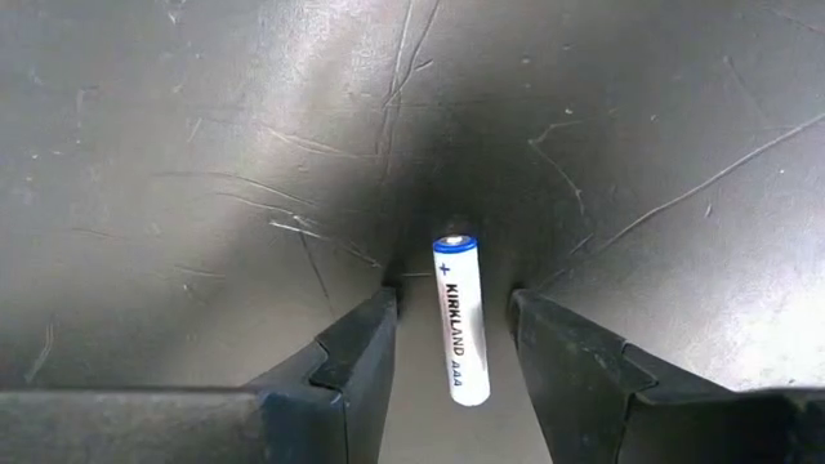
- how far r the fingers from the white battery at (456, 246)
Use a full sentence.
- Distance from the claw tips to the white battery at (456, 246) is estimated at 21 millimeters.
